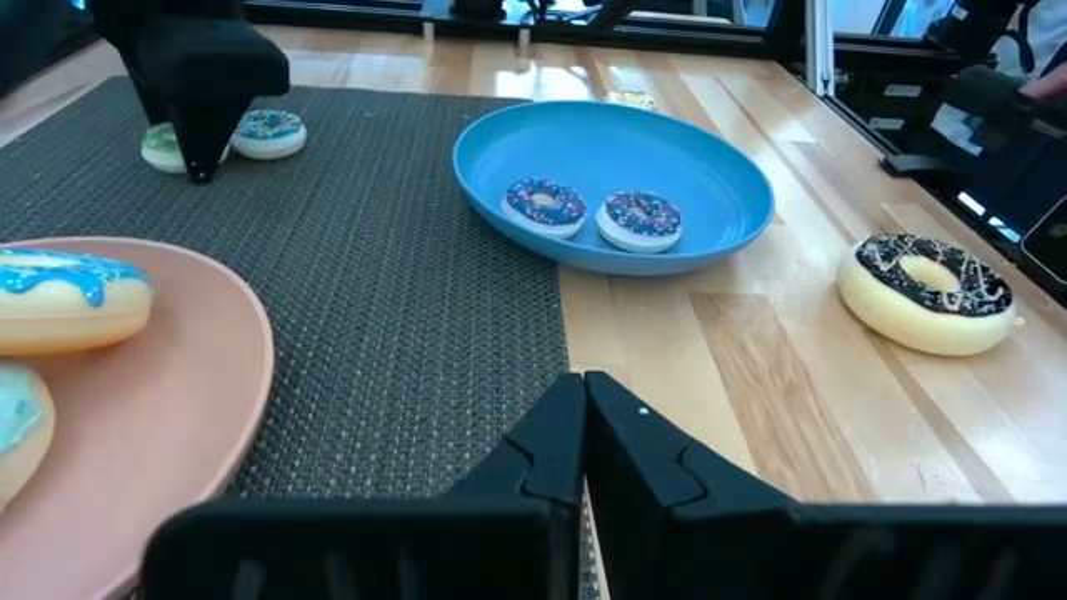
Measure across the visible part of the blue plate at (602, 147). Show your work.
Real span ≈ 18.3 cm
Opposite edges: (453, 166), (772, 211)
Span in pixels = √((772 - 453)² + (211 - 166)²) = 322 px
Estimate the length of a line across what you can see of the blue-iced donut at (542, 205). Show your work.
Real span ≈ 4.6 cm
Opposite edges: (507, 192), (582, 221)
Span in pixels = √((582 - 507)² + (221 - 192)²) = 80 px
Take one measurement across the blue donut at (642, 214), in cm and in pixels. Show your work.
Real span ≈ 4.3 cm
Opposite edges: (607, 214), (679, 214)
Span in pixels = 679 - 607 = 72 px
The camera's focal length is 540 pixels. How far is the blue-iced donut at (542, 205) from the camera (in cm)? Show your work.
Distance = focal length · real span / span in pixels = 540 · 4.6 / 80 = 31.1 cm
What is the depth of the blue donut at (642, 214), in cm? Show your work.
Distance = focal length · real span / span in pixels = 540 · 4.3 / 72 = 32.2 cm
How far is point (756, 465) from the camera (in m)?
0.208
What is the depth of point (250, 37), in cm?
27.7
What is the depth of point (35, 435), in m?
0.164
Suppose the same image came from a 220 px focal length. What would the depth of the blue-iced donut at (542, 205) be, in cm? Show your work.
Distance = focal length · real span / span in pixels = 220 · 4.6 / 80 = 12.6 cm
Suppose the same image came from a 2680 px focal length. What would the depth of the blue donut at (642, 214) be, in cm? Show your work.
Distance = focal length · real span / span in pixels = 2680 · 4.3 / 72 = 160.1 cm
